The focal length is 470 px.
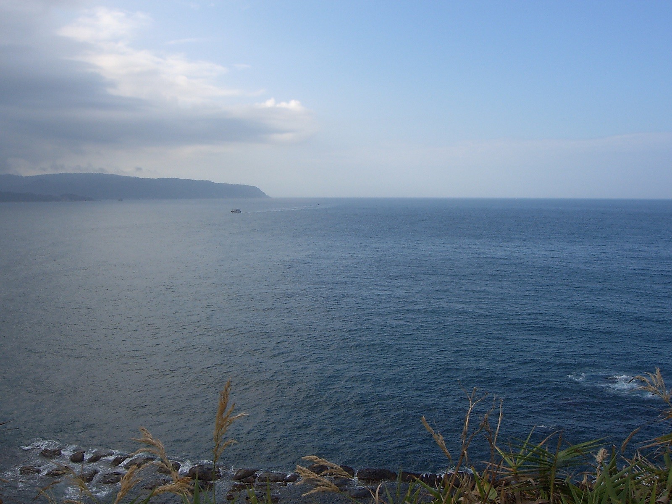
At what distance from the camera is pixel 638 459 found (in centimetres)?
555

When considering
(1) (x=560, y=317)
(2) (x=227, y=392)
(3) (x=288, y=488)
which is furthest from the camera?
(1) (x=560, y=317)

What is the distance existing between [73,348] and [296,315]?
2691 centimetres

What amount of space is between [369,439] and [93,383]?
27848 millimetres

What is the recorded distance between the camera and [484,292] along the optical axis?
241 ft

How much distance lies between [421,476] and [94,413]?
28.0 metres

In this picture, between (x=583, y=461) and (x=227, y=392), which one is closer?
(x=227, y=392)

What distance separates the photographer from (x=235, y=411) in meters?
39.2

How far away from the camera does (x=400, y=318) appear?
2424 inches

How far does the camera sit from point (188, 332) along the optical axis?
5856 cm

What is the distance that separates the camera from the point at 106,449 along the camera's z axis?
1367 inches

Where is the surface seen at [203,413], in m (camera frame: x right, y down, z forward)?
(-11.29, 13.72, 39.69)

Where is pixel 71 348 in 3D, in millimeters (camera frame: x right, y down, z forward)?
(-30173, 11000, 53312)

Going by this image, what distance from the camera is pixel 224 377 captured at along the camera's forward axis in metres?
46.3

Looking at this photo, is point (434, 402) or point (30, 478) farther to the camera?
point (434, 402)

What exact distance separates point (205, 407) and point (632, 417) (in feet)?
116

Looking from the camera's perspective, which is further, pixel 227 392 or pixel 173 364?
pixel 173 364

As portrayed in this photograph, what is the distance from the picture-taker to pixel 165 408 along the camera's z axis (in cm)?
4044

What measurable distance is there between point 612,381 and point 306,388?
93.1 feet

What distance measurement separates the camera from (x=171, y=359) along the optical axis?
5025 centimetres

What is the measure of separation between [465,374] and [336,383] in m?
12.3

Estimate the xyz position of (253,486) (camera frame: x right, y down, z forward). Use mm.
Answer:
(-5000, 14113, 28156)

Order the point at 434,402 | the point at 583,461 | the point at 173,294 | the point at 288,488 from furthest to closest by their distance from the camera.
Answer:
the point at 173,294, the point at 434,402, the point at 288,488, the point at 583,461
